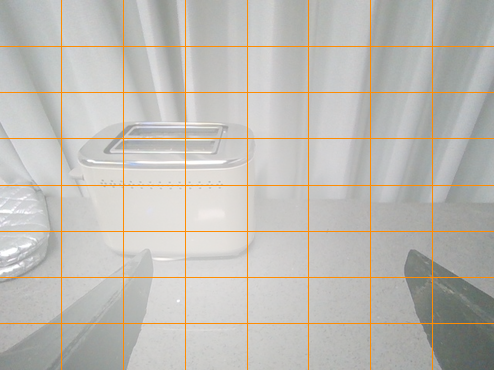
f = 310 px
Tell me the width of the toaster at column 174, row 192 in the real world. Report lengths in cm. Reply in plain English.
The width across the toaster at column 174, row 192 works out to 23.5 cm.
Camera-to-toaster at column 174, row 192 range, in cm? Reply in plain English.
Along the camera's viewing axis, the toaster at column 174, row 192 is 41.8 cm out.
